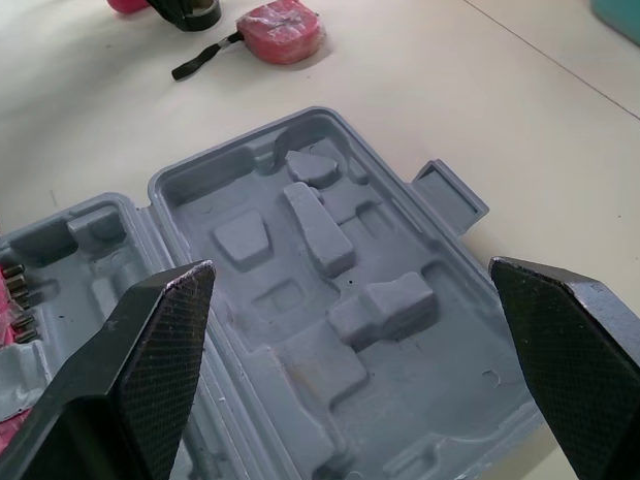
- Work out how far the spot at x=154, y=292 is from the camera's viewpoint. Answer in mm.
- The distance between the lens and the spot at x=154, y=292 is 72 mm.
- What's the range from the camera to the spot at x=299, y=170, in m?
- Looking through the camera, the spot at x=299, y=170 is about 0.233 m away.
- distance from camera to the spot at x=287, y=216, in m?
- The estimated depth of the spot at x=287, y=216 from the camera is 0.222 m.
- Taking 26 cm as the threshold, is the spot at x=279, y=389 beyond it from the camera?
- Nope
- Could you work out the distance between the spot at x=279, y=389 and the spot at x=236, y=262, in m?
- In the real scene, the spot at x=279, y=389 and the spot at x=236, y=262 are separated by 0.069 m, point to point.
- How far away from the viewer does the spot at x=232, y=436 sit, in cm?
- The spot at x=232, y=436 has a depth from the camera of 15.2 cm.
